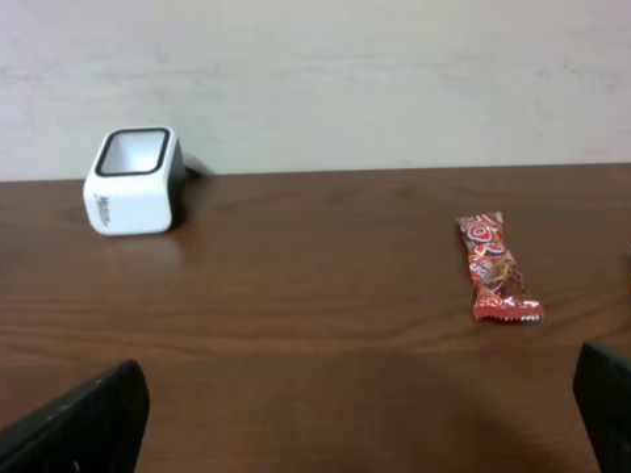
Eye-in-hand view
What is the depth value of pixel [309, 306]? 36 cm
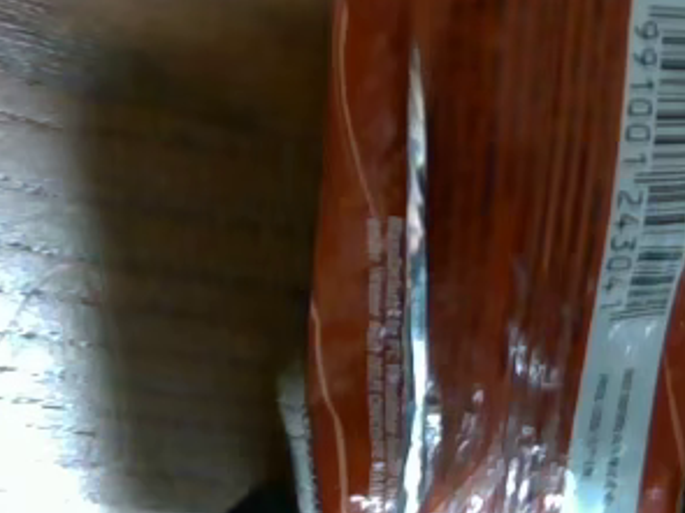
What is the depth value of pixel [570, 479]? 8 cm
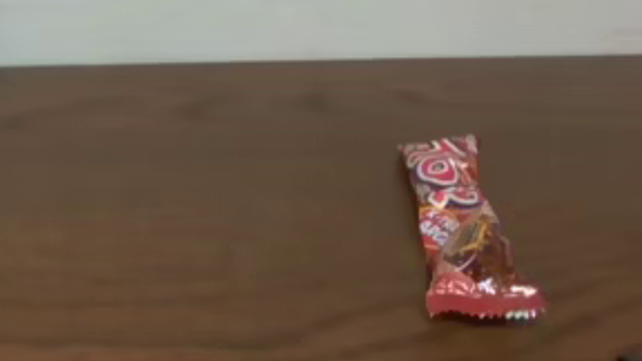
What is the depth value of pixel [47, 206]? 41 cm
